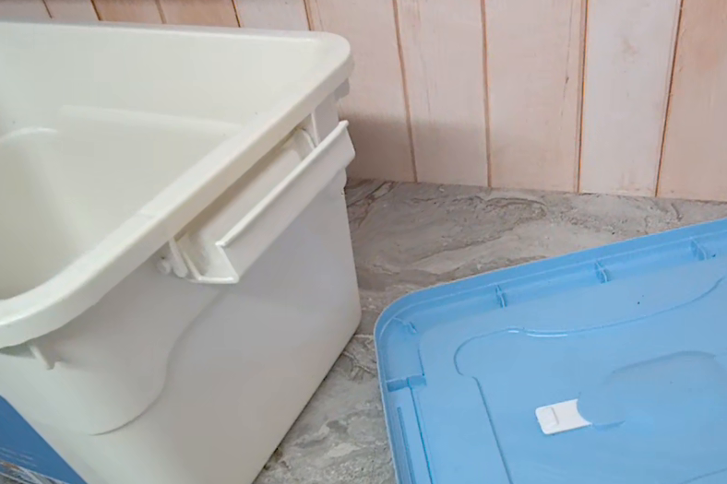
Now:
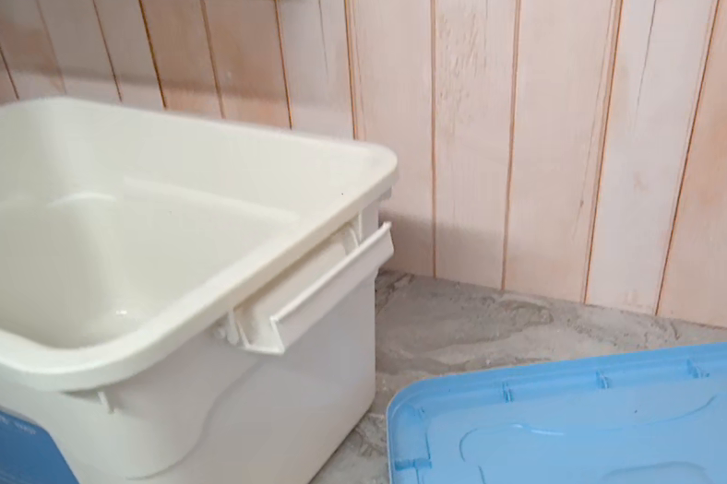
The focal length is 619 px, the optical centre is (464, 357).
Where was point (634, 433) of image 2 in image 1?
[638, 327]
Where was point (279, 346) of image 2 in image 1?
[232, 273]
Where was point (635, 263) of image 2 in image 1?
[629, 141]
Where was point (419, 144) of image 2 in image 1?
[382, 31]
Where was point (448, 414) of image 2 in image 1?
[440, 327]
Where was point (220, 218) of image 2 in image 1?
[170, 140]
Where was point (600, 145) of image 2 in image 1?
[581, 8]
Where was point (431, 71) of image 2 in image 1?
out of view
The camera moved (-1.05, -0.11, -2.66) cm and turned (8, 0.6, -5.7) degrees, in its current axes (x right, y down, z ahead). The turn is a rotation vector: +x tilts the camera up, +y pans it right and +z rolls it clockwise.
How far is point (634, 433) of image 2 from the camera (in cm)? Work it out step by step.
Same point in image 1: (638, 327)
Lens distortion: small
With the camera's turn undone = (638, 327) rotated by (-8, -0.6, 5.7) degrees = (630, 431)
Parallax in x = 630 - 634 = -4 px, too small to triangulate
Depth by eye ≈ 43.0 cm
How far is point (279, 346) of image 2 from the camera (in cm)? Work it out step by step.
Same point in image 1: (232, 273)
Lens distortion: small
With the camera's turn undone = (232, 273) rotated by (-8, -0.6, 5.7) degrees = (232, 337)
Parallax in x = 232 - 279 = -47 px
Pixels from centre = 232 - 464 = -232 px
Depth = (focal length · move right - pixels from centre · move ahead) / parallax = (619 · (-1.05) - (-232) · (-2.66)) / (-47) = (-649.95 - 617.12) / (-47) = -1267.07 / (-47) = 27.0 cm
